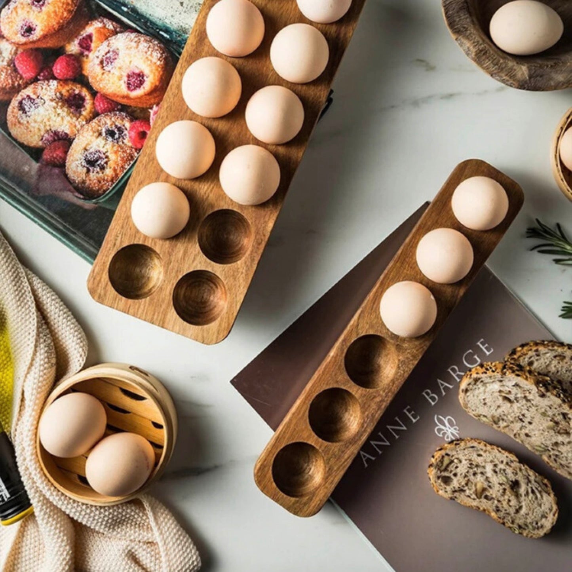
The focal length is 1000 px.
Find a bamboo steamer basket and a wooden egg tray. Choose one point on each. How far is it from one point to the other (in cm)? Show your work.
Bamboo steamer basket: at (123, 415), depth ≈ 80.0 cm
Wooden egg tray: at (366, 365), depth ≈ 80.0 cm
Difference across the image ≈ 19.8 cm
Depth difference = 80.0 - 80.0 = 0.0 cm
Straight-line distance = √(difference across the image² + depth difference²) = √(19.8² + 0.0²) = 19.8 cm
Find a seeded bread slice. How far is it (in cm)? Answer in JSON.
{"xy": [495, 485], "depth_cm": 80.9}
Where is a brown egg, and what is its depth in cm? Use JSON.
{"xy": [119, 464], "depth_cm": 76.4}
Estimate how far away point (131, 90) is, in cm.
79.7
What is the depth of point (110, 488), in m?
0.767
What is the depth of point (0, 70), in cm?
80.5
